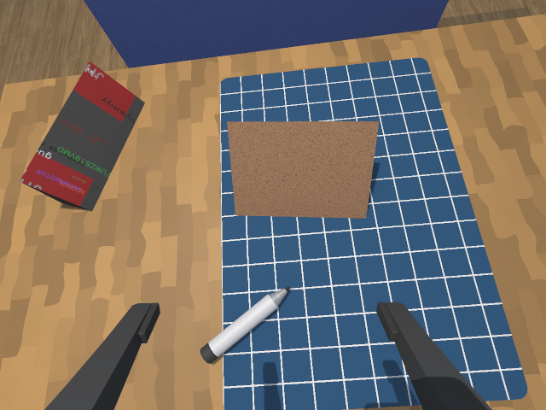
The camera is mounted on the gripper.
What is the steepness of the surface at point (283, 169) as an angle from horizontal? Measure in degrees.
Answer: ~48°
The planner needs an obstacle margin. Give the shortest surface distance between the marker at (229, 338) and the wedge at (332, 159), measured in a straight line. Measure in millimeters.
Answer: ~69 millimetres
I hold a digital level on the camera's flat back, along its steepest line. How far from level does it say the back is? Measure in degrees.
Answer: ~21°
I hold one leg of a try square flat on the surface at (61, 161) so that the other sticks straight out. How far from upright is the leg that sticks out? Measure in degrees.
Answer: ~58°
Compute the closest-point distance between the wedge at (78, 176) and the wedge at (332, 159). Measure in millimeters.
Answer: ~137 millimetres
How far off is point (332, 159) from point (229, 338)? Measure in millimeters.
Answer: ~181 millimetres
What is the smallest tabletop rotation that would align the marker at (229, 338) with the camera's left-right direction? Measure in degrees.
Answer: ~38°
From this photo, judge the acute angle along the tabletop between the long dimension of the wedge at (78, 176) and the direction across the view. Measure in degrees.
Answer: ~75°
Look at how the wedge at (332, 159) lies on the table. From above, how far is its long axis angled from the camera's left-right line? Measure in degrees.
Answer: ~3°
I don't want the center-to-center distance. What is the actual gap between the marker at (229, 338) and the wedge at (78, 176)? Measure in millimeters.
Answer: ~186 millimetres
